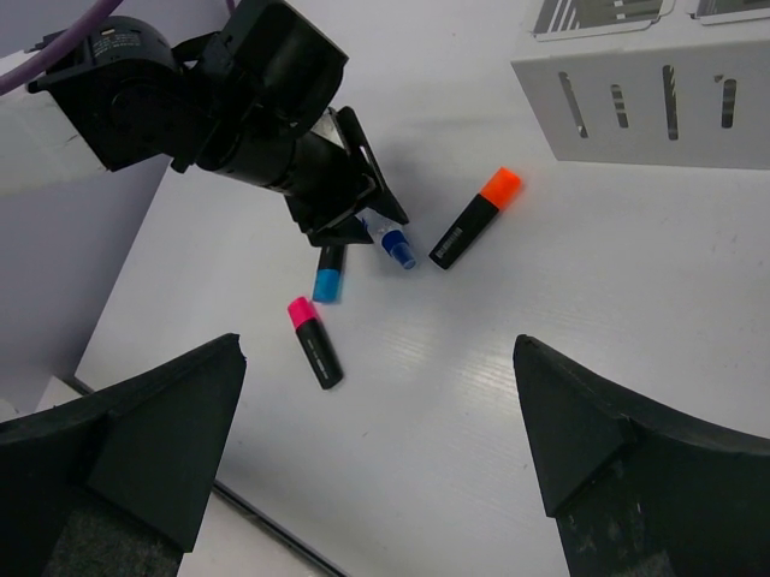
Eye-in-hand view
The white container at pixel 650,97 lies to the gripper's right.
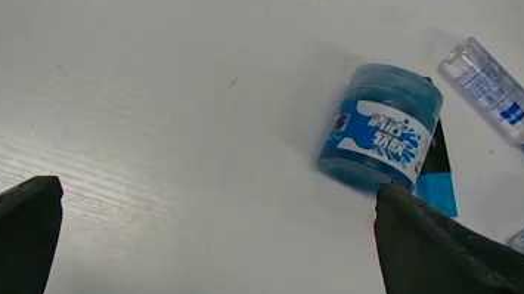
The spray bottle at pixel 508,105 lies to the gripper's right.
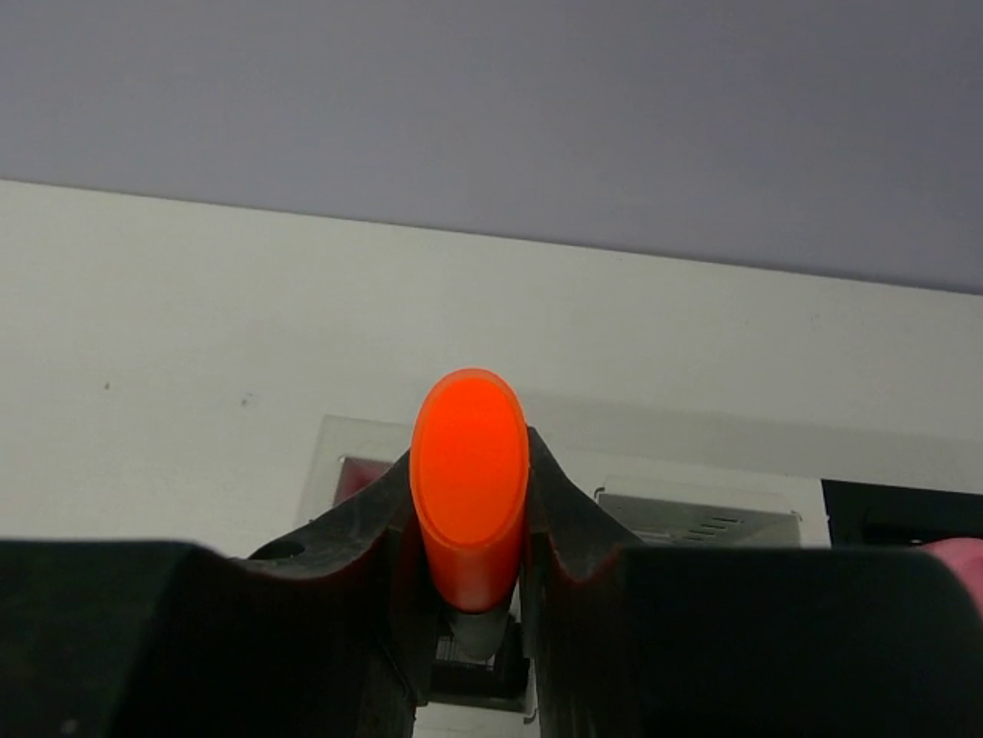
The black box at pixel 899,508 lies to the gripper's right.
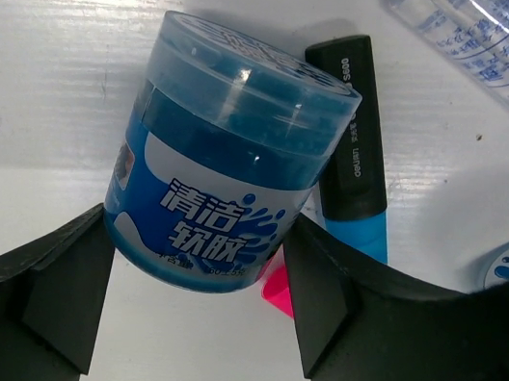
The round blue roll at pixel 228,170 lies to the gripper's right.
